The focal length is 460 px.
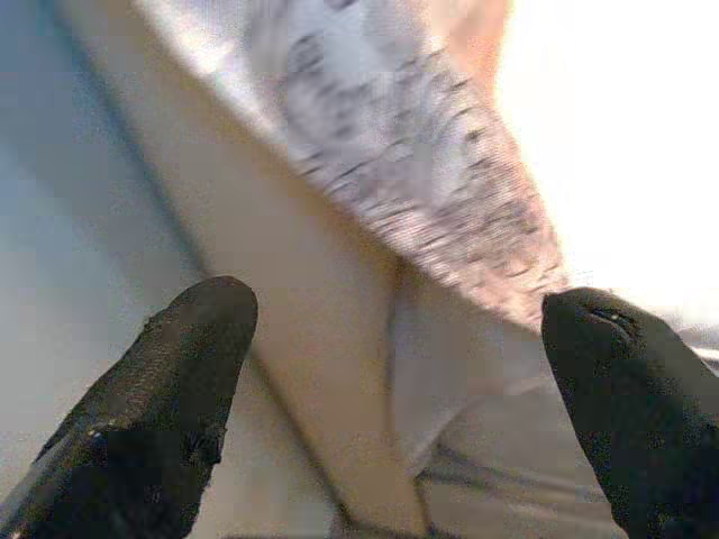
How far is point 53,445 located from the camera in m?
0.06

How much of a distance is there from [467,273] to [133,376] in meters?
0.21

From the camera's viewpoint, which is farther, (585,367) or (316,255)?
(316,255)

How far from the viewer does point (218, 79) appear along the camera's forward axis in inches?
6.92

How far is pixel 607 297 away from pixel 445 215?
6.22 inches

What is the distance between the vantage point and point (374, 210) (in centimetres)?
21.8

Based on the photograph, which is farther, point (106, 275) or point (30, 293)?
point (106, 275)

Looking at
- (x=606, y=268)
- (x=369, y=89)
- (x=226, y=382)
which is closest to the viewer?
(x=226, y=382)

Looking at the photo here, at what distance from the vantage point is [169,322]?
0.08 meters

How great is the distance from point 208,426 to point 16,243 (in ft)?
0.69

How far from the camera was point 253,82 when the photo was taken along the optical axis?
0.18 meters

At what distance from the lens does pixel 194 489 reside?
7.1 cm

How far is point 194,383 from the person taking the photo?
0.07 metres

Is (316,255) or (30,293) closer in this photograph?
(30,293)

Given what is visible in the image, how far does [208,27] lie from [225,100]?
0.03 meters

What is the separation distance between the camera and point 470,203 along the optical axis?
0.831 ft

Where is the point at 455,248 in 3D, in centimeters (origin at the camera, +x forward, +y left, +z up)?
(25.0, -4.9, 1.2)

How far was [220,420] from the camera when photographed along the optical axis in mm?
80

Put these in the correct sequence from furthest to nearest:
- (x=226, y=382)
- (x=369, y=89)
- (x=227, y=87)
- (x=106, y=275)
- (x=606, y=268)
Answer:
(x=606, y=268), (x=106, y=275), (x=369, y=89), (x=227, y=87), (x=226, y=382)

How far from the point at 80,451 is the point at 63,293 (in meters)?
0.23

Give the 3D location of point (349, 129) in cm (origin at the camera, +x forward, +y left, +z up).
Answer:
(20.6, 0.7, 6.4)

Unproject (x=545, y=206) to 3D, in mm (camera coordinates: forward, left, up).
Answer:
(322, -128, 46)

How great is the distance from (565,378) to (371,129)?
0.15 meters
